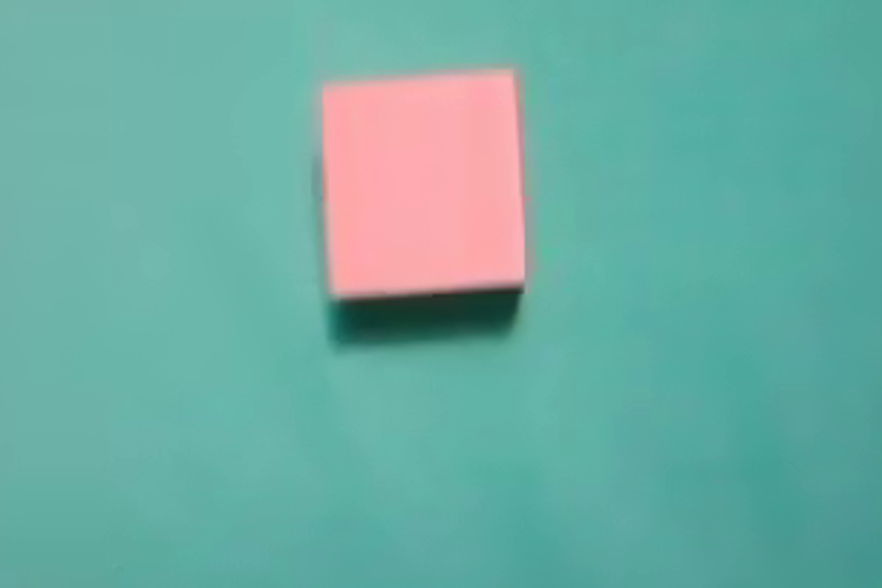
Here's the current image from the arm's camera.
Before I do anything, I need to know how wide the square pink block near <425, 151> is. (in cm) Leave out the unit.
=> 3
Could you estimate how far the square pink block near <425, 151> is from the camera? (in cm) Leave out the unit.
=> 21
